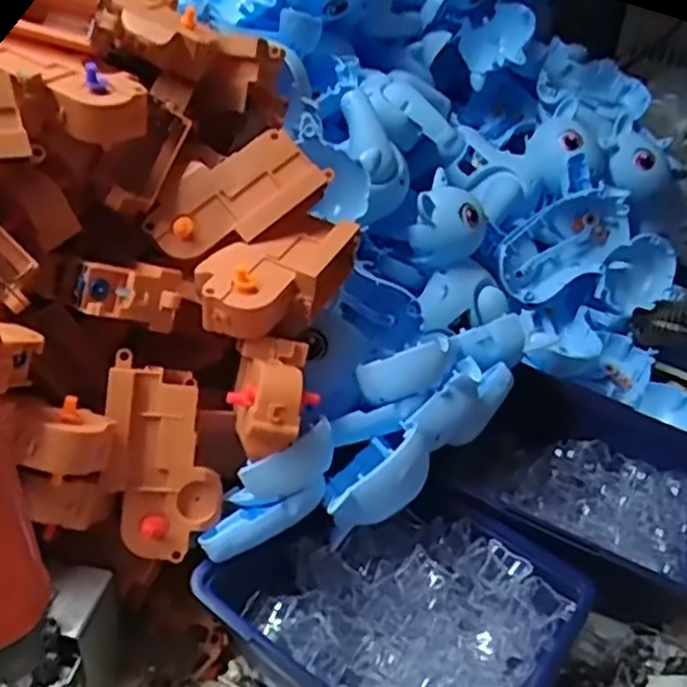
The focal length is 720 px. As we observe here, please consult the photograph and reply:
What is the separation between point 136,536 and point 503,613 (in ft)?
0.636

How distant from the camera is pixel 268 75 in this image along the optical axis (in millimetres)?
433

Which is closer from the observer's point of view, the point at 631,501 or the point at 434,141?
the point at 631,501

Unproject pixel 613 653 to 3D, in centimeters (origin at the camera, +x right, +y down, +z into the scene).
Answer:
(15.4, 17.6, 40.8)

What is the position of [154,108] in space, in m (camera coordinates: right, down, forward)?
(-0.101, -0.125, 0.383)

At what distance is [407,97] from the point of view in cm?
54.4

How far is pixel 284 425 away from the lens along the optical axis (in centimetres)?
33.2

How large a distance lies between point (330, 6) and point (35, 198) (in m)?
0.330

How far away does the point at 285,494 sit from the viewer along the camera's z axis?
354 millimetres

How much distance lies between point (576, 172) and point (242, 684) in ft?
1.530

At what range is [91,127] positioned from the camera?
0.336 meters

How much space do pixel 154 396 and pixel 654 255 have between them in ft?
1.455

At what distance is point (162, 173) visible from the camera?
0.380 m

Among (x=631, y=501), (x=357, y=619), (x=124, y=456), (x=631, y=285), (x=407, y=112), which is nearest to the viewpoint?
(x=124, y=456)

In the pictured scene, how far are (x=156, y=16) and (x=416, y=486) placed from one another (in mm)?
295

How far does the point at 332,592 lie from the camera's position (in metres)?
0.396

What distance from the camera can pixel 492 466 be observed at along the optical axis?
18.75 inches

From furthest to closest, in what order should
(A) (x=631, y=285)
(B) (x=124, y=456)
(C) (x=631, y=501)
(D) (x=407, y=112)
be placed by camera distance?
(A) (x=631, y=285) → (D) (x=407, y=112) → (C) (x=631, y=501) → (B) (x=124, y=456)

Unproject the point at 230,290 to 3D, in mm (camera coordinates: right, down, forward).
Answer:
(-55, -26, 351)

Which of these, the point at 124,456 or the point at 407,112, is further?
the point at 407,112

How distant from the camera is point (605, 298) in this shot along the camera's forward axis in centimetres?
60.2

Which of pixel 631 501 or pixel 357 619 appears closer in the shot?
pixel 357 619

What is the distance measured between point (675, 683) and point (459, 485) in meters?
0.158
